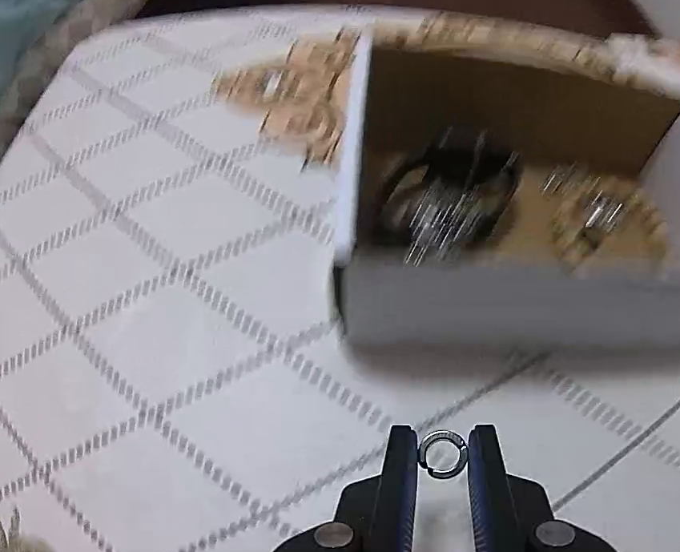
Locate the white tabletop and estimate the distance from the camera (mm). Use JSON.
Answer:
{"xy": [139, 344], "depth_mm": 213}

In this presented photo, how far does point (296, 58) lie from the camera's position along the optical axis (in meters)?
0.318

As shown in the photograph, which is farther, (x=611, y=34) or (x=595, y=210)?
(x=611, y=34)

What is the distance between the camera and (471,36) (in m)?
0.336

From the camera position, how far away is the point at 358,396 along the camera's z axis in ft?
0.657

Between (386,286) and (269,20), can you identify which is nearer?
(386,286)

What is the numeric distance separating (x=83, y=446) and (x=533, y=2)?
5.149ft

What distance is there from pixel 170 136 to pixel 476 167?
0.593 ft

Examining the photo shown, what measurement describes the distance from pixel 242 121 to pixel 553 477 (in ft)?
0.834

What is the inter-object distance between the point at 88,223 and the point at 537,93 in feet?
0.816

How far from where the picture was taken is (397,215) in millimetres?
244

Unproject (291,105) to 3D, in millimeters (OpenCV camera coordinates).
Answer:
(-33, -105, 292)

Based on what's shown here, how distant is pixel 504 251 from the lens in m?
0.234

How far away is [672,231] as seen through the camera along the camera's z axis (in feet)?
0.746

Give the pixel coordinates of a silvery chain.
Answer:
(448, 204)

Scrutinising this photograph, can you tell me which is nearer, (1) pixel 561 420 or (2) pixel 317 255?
(1) pixel 561 420

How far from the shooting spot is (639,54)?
0.746m

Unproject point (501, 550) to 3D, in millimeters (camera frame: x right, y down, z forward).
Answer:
(24, 43, 66)

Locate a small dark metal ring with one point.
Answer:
[441,454]

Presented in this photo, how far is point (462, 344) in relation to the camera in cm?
20.5

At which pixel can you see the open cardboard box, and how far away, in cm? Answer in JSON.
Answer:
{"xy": [540, 312], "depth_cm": 17.4}
